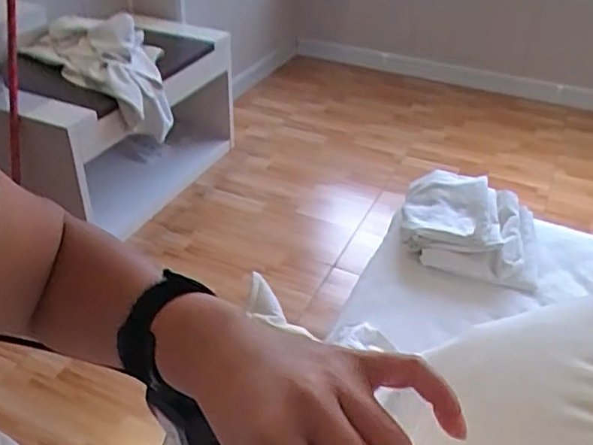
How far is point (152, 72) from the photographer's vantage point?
1.562 metres

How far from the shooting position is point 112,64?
152.3 cm

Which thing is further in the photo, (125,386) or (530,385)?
(125,386)

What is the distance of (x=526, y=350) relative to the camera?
2.245ft

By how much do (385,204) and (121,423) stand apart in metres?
1.107

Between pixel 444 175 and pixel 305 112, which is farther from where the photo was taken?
pixel 305 112

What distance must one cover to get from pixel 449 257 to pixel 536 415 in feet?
1.726

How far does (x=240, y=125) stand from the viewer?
2078mm

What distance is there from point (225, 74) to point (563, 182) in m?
1.400

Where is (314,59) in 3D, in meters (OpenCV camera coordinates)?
(0.066, -0.594, 2.174)

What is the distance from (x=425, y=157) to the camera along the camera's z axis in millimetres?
2158

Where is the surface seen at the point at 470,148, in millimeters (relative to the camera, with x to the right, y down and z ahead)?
(646, -274, 2204)

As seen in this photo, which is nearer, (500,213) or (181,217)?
(500,213)

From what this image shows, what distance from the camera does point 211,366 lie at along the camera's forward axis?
0.978 feet

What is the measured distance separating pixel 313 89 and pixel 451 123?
0.559 m

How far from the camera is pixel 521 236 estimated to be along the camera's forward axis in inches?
45.70

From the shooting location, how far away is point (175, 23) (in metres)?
1.815

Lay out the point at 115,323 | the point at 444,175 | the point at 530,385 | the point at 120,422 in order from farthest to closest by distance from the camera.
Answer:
the point at 120,422 > the point at 444,175 > the point at 530,385 > the point at 115,323

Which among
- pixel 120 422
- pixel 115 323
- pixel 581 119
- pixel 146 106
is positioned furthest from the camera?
pixel 581 119

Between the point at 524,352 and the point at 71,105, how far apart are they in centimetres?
121.3

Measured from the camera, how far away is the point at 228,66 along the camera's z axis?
1729mm

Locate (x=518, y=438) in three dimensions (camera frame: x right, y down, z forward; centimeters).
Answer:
(21.2, 20.6, 56.9)

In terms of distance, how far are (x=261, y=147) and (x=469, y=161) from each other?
0.762 m
